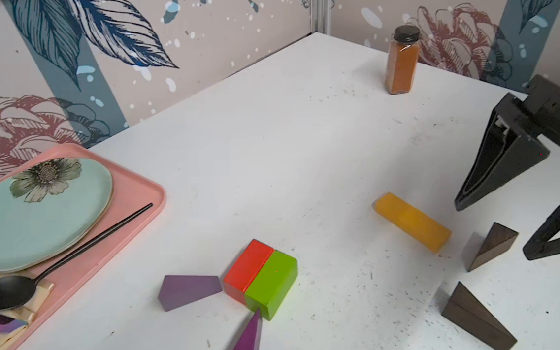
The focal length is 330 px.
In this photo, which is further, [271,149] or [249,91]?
[249,91]

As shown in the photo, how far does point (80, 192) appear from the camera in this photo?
0.48 metres

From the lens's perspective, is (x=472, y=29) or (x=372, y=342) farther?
(x=472, y=29)

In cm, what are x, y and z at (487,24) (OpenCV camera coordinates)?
(41.2, -27.7, 67.5)

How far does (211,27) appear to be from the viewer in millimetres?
717

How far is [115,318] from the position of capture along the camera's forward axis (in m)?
0.35

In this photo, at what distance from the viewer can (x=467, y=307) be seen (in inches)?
12.19

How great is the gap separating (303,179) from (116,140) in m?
0.35

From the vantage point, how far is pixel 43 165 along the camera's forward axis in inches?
20.29

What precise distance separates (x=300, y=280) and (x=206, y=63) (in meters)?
0.53

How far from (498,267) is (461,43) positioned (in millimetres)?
523

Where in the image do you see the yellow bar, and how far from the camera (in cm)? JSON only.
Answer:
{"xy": [412, 221], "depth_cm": 40.7}

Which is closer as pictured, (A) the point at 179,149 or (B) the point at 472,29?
(A) the point at 179,149

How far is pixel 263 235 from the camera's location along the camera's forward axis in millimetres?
423

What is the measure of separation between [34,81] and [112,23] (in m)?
0.15

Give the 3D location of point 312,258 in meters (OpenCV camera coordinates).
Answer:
(0.040, 0.094, 0.394)

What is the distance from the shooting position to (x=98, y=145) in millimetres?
586

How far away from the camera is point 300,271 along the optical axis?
1.251ft

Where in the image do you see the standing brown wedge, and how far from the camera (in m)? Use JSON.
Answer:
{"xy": [492, 245], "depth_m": 0.359}
